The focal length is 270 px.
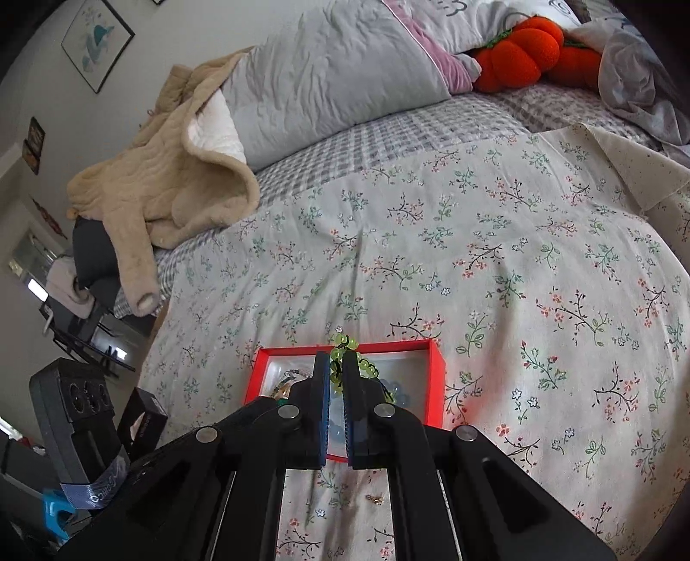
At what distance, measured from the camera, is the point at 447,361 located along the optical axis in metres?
0.22

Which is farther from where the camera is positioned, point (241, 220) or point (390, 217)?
point (241, 220)

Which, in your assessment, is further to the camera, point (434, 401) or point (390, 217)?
point (390, 217)

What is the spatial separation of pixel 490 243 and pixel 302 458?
286 mm

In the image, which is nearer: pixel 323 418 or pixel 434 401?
pixel 323 418

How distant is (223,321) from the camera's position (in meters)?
0.43

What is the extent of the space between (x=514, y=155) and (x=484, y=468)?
0.41 meters

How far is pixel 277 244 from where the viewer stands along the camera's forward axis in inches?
19.03

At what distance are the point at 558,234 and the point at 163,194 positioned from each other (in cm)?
114.2

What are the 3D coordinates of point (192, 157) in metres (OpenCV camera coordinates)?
(-0.511, -0.475, 0.745)

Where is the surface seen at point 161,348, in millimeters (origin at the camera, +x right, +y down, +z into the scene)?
(-406, 128, 505)

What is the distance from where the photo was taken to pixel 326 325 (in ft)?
1.04

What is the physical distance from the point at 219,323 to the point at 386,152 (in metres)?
0.42

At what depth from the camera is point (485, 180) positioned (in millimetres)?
314

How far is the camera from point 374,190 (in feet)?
1.29

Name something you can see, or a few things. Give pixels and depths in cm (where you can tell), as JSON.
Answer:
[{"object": "beige blanket", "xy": [173, 186], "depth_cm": 81.4}, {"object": "grey pillow", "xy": [337, 74], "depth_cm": 47.8}, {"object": "orange plush toy", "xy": [518, 52]}]

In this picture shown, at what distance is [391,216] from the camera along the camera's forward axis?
0.39m

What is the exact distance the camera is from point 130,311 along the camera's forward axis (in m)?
0.98
